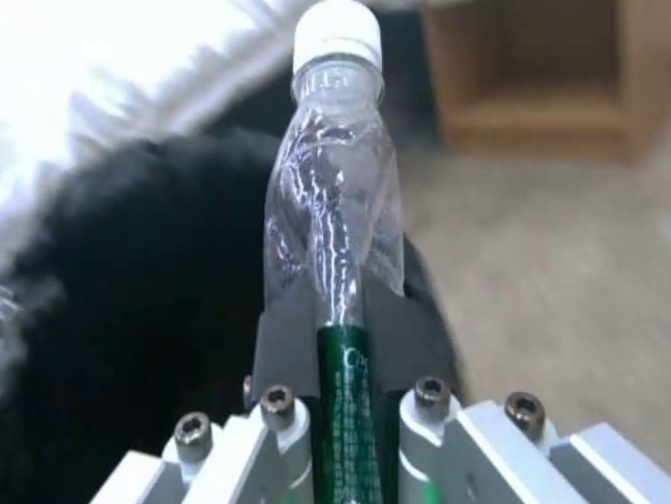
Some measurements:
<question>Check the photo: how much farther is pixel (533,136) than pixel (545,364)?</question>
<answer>14.2 inches.</answer>
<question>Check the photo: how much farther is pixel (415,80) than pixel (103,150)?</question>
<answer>22.0 inches.</answer>
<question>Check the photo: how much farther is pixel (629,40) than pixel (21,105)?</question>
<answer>7.6 inches.</answer>
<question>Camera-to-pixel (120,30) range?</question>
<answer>24.5 inches.</answer>
